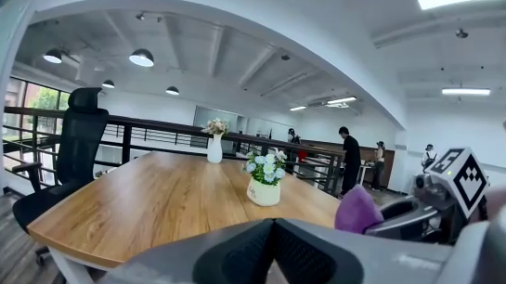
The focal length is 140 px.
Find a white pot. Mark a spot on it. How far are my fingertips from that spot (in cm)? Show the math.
Where the fingertips would meet: pixel (277, 210), depth ≈ 11.0 cm
White pot: pixel (266, 196), depth ≈ 46.0 cm
Forward = object depth − fingertip depth = 46.0 − 11.0 = 35.0 cm
Right of the fingertips ≈ -1.3 cm
Down from the fingertips ≈ 11.7 cm
Total distance = √(forward² + right² + down²) = √(35.0² + (-1.3)² + 11.7²) = 36.9 cm
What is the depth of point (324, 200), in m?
0.596
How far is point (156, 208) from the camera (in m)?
0.300
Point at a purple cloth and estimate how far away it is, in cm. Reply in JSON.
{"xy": [356, 213], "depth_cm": 15.9}
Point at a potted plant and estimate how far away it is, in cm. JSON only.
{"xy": [266, 169], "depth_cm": 45.3}
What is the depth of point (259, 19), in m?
1.136
